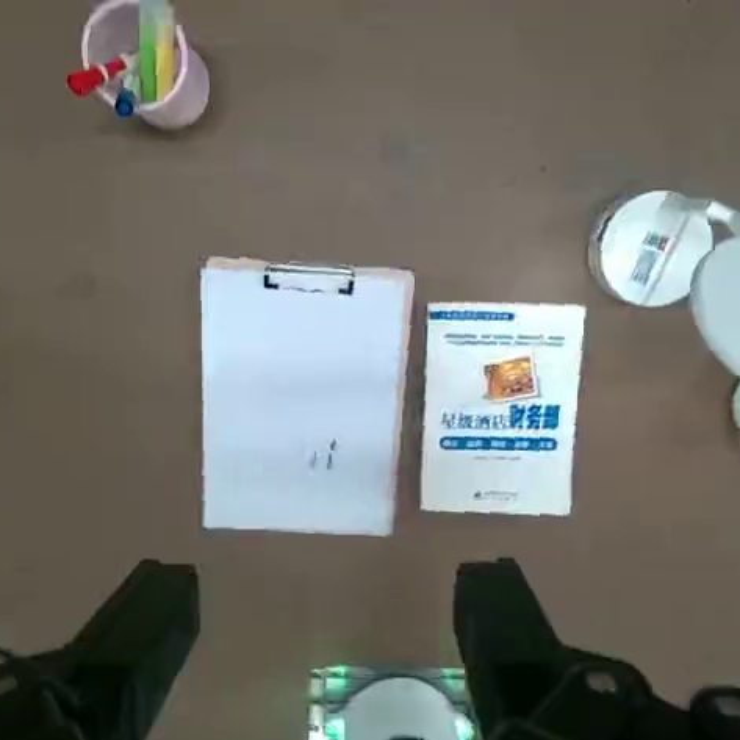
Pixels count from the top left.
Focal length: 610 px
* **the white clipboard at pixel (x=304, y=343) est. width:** 22.1 cm
